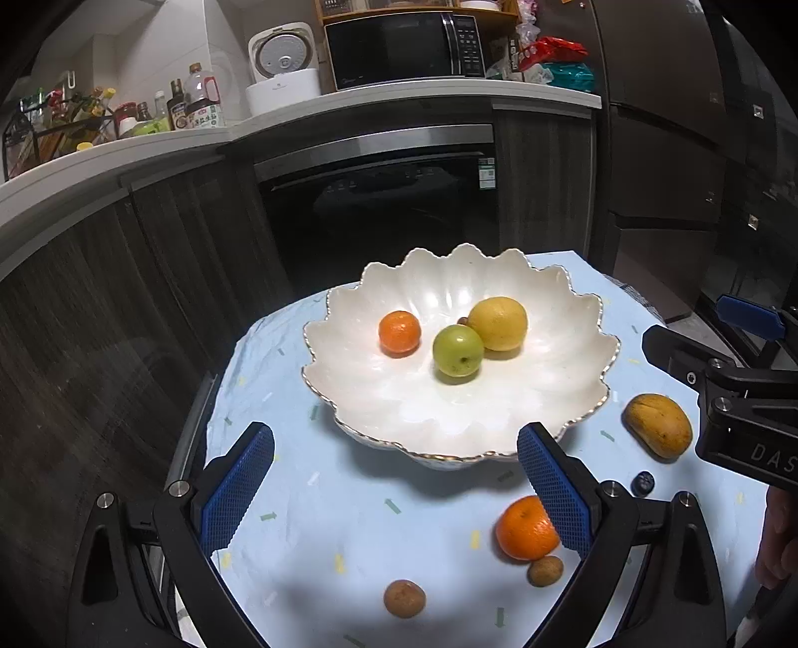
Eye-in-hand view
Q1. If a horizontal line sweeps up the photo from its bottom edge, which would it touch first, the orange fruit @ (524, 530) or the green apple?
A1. The orange fruit

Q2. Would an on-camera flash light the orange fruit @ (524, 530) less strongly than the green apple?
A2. No

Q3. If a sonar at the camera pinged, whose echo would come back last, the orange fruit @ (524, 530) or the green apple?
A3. The green apple

